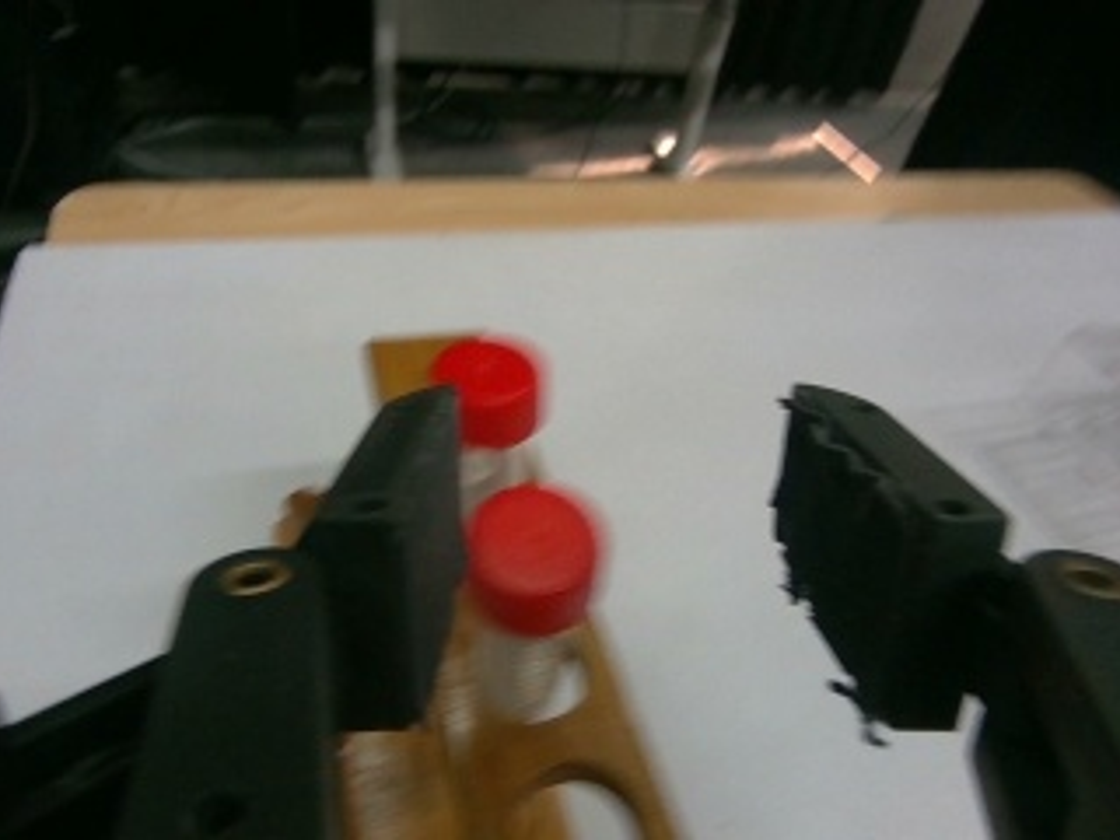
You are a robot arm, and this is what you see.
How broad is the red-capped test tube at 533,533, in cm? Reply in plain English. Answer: To fit around the red-capped test tube at 533,533, the fingers should spread 1.6 cm.
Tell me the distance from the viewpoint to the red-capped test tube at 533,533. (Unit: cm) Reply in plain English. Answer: The distance between the lens and the red-capped test tube at 533,533 is 11.1 cm.
